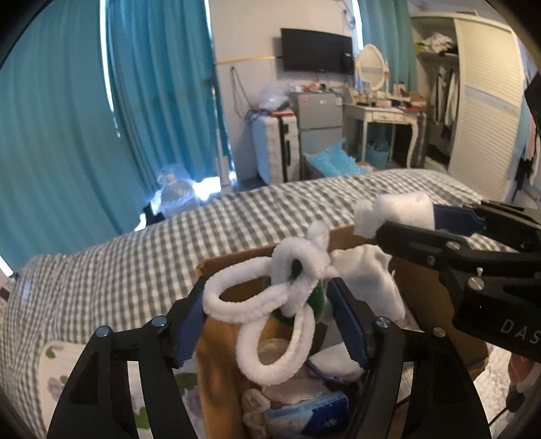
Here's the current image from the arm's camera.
Query: Which is farther away in this picture, the surface at (x=100, y=321) or the surface at (x=194, y=67)?
Options: the surface at (x=194, y=67) | the surface at (x=100, y=321)
Result: the surface at (x=194, y=67)
Query: Which is farther away in this picture, the surface at (x=376, y=266) or the surface at (x=365, y=77)?
Options: the surface at (x=376, y=266) | the surface at (x=365, y=77)
Result: the surface at (x=365, y=77)
Query: Which is farther away in this picture, the surface at (x=121, y=198) or the surface at (x=148, y=183)?
Options: the surface at (x=121, y=198) | the surface at (x=148, y=183)
Result: the surface at (x=148, y=183)
Query: Estimate depth: the surface at (x=300, y=208).
Options: 5.4 ft | 2.5 ft | 1.1 ft
Result: 1.1 ft
Query: Estimate the true distance between the surface at (x=365, y=77) and the surface at (x=121, y=198).
Options: 8.0 ft | 15.4 ft | 29.7 ft | 4.1 ft
Result: 8.0 ft
